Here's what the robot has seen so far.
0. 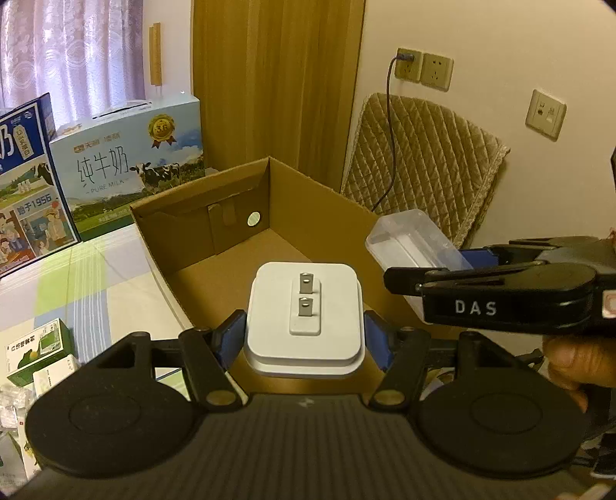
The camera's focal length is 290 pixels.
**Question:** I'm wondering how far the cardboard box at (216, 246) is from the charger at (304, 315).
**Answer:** Close to 0.310 m.

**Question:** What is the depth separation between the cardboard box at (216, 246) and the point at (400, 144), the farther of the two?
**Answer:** Just about 0.274 m.

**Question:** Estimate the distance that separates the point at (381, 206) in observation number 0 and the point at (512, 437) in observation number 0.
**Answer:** Around 0.786 m.

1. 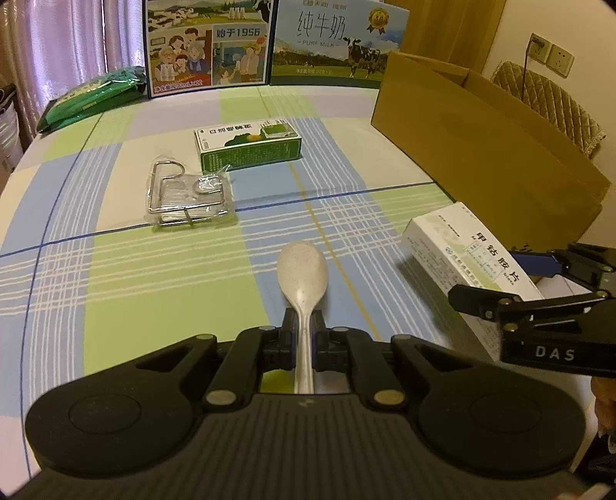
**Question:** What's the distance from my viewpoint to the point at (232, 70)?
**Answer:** 0.431 m or so.

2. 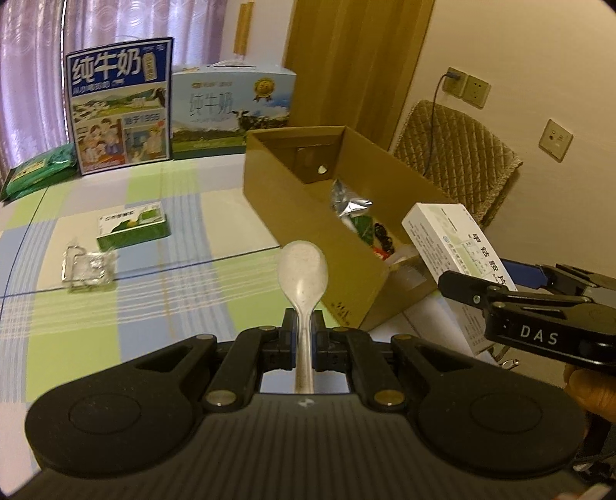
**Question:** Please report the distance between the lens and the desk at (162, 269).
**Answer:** 0.368 m or so.

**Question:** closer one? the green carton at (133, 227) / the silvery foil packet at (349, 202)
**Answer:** The closer one is the green carton.

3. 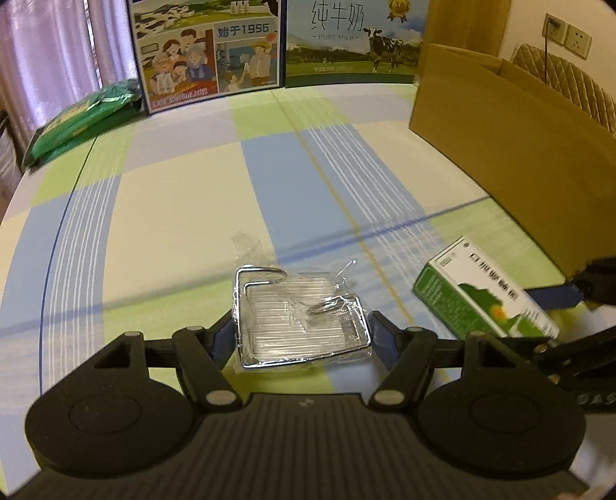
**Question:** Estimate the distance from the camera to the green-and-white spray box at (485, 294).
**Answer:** Approximately 0.162 m.

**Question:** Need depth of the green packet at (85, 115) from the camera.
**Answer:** Somewhere near 0.295 m.

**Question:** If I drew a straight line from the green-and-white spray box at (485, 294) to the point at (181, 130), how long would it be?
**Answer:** It's about 0.377 m.

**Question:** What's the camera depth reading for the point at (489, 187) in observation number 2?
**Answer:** Estimated at 0.666 m.

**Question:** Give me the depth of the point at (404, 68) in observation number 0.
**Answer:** Depth: 0.633 m.

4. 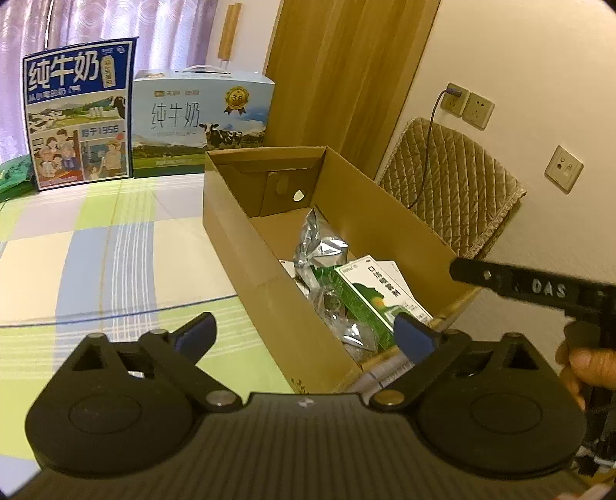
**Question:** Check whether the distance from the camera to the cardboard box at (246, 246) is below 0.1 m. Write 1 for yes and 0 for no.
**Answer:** 0

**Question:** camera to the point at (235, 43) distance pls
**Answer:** Looks like 0.745 m.

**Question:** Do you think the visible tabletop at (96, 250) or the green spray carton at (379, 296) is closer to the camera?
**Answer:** The green spray carton is nearer the lens.

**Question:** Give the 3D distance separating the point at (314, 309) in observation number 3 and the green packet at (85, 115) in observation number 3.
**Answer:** Straight line: 0.423 m.

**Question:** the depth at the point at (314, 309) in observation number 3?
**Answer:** Maybe 0.150 m.

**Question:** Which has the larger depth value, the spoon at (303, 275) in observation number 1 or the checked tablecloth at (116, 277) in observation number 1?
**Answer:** The checked tablecloth is deeper.

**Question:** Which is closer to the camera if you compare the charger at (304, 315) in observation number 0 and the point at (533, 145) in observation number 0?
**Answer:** The charger at (304, 315) in observation number 0.

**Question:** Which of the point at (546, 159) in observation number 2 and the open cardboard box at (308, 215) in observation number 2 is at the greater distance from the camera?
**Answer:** I'd go with the point at (546, 159) in observation number 2.

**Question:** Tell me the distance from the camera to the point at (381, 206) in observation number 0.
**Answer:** Around 0.790 m.

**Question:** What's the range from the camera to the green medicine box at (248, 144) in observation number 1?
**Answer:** About 0.287 m from the camera.

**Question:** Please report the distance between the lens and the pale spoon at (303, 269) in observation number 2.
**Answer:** About 0.175 m from the camera.

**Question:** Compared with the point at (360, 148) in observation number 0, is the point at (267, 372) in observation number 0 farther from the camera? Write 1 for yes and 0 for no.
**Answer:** 0

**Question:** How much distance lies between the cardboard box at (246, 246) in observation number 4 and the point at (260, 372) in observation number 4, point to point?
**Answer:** The distance is about 0.138 m.

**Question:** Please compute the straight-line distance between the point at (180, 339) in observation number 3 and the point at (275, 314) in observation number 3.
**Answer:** Estimated: 0.062 m.

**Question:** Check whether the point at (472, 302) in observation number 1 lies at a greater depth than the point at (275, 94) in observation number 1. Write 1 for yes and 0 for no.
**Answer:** 0

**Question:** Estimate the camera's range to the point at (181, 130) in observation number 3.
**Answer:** 0.330 m or so.

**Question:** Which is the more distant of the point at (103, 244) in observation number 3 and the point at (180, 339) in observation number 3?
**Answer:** I'd go with the point at (103, 244) in observation number 3.

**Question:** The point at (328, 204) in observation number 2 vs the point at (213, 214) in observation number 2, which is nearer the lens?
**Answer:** Going with the point at (213, 214) in observation number 2.

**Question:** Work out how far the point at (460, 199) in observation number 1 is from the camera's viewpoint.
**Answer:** 0.315 m.

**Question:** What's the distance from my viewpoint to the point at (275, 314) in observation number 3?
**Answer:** That's 0.144 m.

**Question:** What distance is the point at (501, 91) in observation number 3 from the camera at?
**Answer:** Close to 0.209 m.

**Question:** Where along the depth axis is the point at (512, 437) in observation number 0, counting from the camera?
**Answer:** Depth: 0.038 m.

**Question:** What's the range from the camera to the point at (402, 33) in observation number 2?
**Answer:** It's about 0.717 m away.

